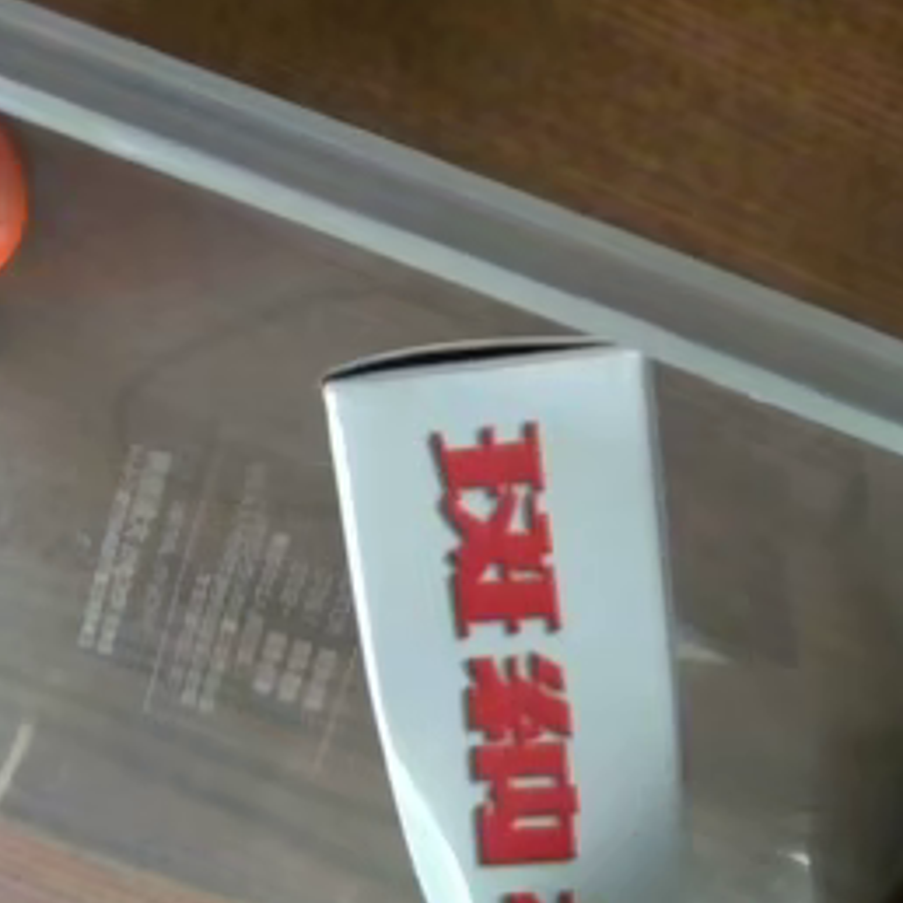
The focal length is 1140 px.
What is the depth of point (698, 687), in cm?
17.8
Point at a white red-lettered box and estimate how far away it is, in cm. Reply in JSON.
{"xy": [491, 432], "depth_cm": 7.8}
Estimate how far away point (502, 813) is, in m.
0.083
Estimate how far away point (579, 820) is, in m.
0.083
